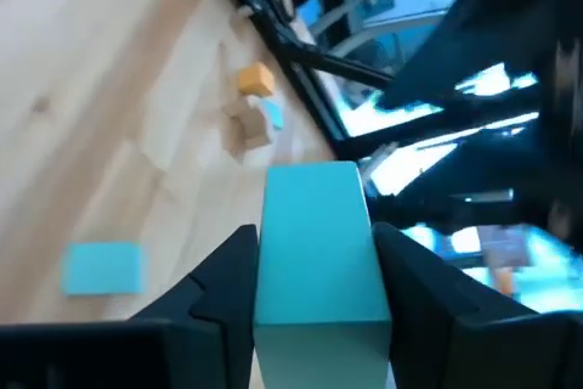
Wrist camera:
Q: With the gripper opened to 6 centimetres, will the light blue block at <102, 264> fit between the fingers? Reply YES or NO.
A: YES
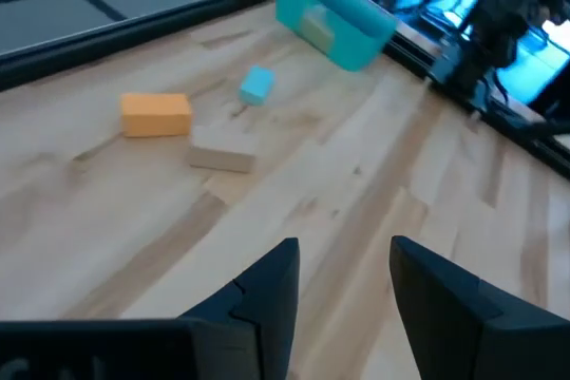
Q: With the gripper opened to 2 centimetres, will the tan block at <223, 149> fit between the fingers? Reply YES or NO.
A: NO
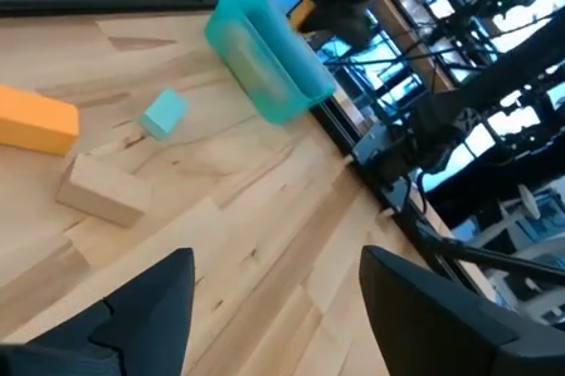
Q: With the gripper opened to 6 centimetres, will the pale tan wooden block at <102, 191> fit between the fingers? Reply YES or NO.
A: YES
